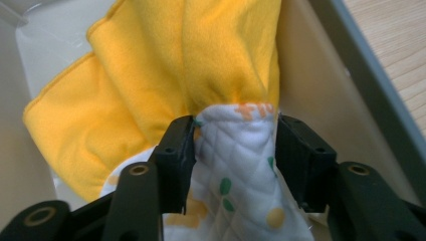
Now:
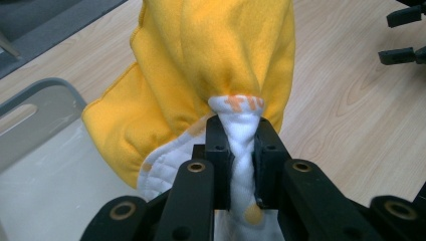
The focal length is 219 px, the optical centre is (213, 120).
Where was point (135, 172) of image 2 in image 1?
moved
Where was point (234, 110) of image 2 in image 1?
moved
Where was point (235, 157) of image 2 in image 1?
moved
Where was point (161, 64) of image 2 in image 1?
moved
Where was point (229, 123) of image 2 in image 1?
moved
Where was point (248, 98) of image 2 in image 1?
moved
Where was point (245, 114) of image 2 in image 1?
moved
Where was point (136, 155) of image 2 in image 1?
moved
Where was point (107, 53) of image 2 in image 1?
out of view
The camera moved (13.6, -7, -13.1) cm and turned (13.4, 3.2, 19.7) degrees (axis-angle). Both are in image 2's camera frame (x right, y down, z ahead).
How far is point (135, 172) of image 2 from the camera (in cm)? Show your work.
Same point in image 1: it moved, so can't triangulate
Estimated depth ≈ 15.1 cm
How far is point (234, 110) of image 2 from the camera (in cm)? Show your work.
Same point in image 1: it moved, so can't triangulate
Estimated depth ≈ 8.6 cm
